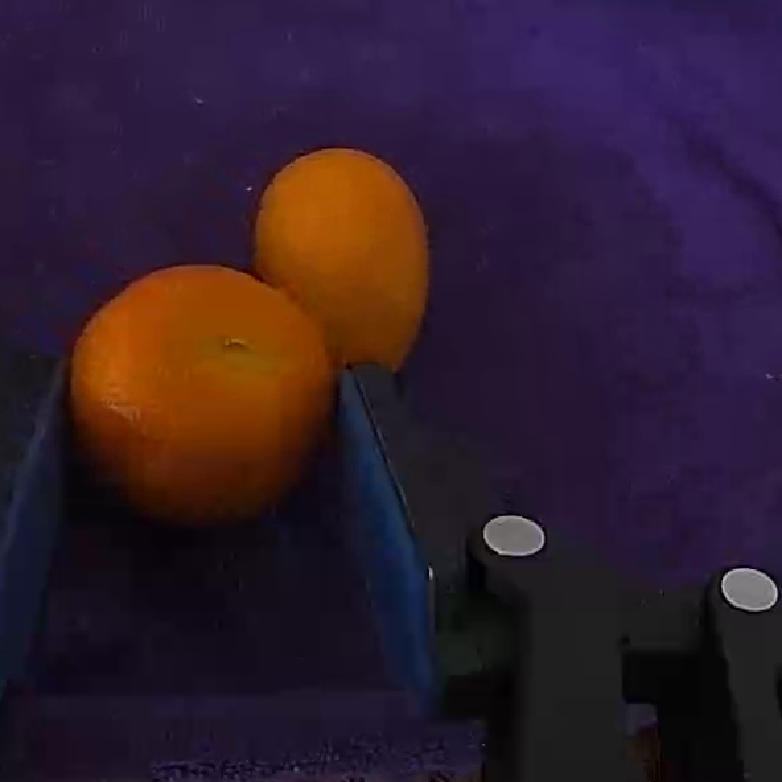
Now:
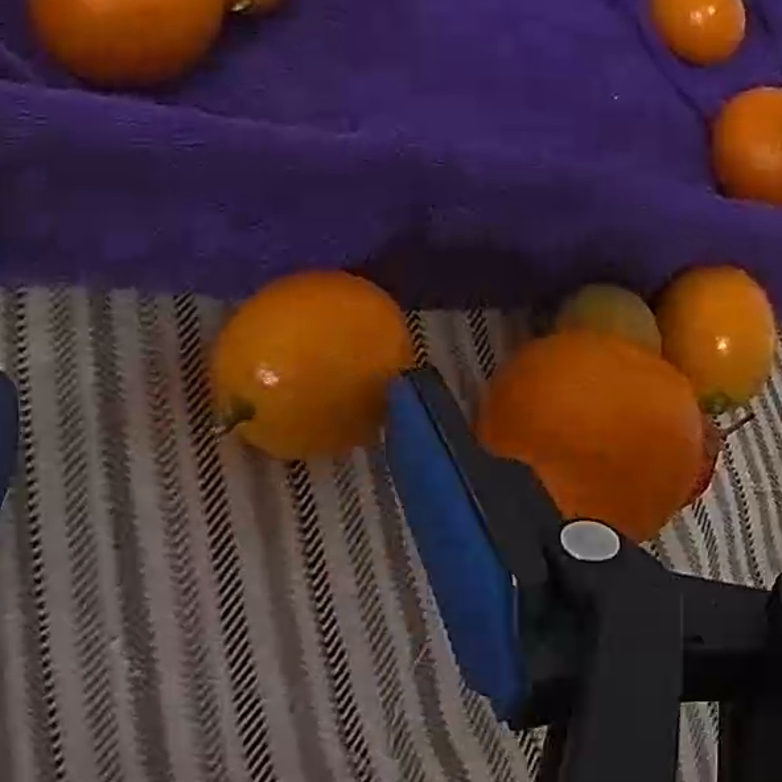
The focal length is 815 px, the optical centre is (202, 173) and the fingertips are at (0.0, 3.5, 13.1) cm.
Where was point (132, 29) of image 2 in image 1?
[219, 479]
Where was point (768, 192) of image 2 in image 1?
out of view
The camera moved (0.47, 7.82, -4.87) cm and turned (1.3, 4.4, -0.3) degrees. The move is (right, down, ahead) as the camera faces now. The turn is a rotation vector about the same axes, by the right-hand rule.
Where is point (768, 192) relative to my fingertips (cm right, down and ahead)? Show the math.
Match in image 1: out of view, so can't triangulate
Estimated depth ~ 19.1 cm
Right of the camera ~ 16.1 cm
Down from the camera ~ 0.5 cm
Offset = (right, down, depth) - fingertips = (16.1, 0.5, 19.1) - (0.0, 3.5, 13.1) = (16.1, -3.0, 6.0) cm
Between the fingers? no
